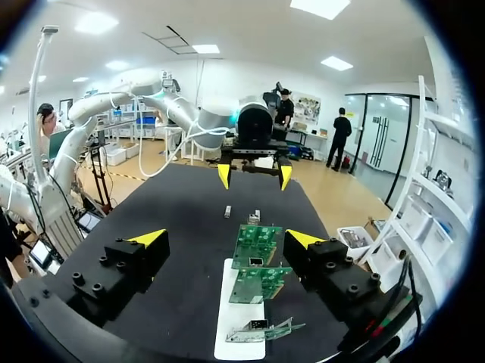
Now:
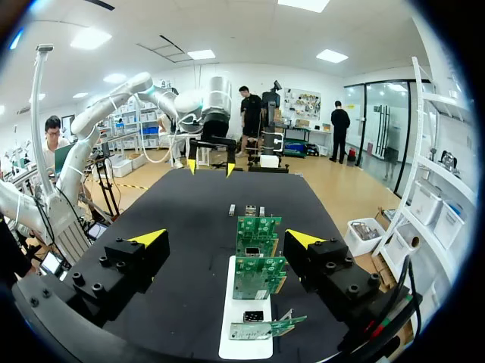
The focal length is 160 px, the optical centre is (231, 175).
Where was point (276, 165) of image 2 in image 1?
[270, 166]
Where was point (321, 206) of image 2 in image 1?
[315, 213]
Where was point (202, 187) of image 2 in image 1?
[199, 185]
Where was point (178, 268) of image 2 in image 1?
[174, 269]
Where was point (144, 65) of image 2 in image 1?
[147, 55]
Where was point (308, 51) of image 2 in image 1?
[314, 56]
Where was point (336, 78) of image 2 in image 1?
[338, 85]
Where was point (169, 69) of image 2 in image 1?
[172, 60]
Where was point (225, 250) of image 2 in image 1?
[222, 253]
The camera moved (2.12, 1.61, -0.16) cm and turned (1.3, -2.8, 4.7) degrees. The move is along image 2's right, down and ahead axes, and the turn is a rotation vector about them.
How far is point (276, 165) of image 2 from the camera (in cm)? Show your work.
Match in image 1: (270, 166)
Lens distortion: small
Corrected for the turn = (270, 166) rotated by (-1.3, 2.8, -4.7) degrees = (278, 166)
Shift in x = 278 - 276 = 2 px, too small to triangulate
Depth: about 257.4 cm
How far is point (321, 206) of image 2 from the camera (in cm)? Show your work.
Match in image 1: (315, 213)
Lens distortion: too large to triangulate
Depth: about 50.6 cm
